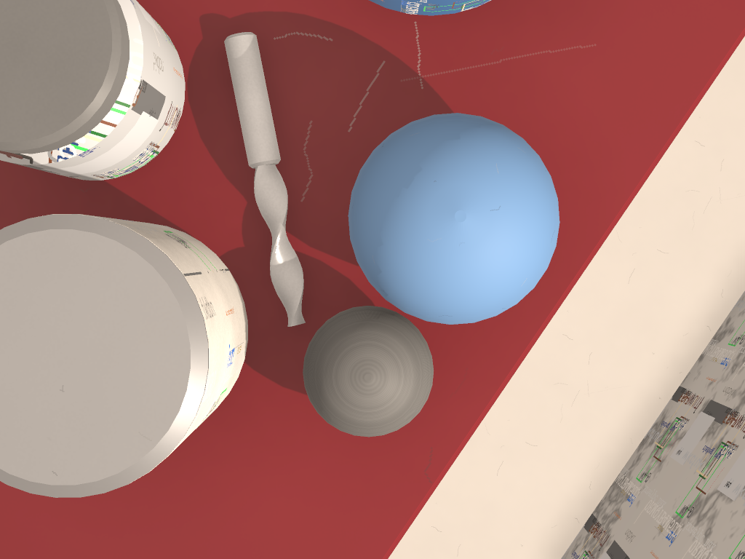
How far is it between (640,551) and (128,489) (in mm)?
807

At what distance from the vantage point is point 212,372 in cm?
33.2

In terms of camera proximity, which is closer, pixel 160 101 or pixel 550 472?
pixel 160 101

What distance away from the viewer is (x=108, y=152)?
36.5 cm

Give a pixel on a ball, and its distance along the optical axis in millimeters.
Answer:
[454,218], 361 millimeters

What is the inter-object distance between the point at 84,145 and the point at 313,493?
0.15m

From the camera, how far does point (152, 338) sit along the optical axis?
1.044 ft

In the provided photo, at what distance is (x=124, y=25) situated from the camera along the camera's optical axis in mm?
333

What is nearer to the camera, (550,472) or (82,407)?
(82,407)

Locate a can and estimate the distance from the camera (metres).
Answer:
(108, 349), 0.318 metres

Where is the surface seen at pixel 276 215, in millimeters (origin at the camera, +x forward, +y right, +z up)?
(419, -33, 22)

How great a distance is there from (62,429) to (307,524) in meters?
0.13

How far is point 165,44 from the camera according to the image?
0.39 meters

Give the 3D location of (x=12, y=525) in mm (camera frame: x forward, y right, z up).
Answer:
(430, -125, -85)

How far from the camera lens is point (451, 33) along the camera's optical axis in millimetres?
426

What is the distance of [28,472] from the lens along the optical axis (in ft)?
1.05

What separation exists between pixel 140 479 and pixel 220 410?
1.44 inches

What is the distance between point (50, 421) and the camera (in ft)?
1.05

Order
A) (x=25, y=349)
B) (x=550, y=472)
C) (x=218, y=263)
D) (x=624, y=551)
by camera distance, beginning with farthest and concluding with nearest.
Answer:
(x=550, y=472) > (x=624, y=551) > (x=218, y=263) > (x=25, y=349)
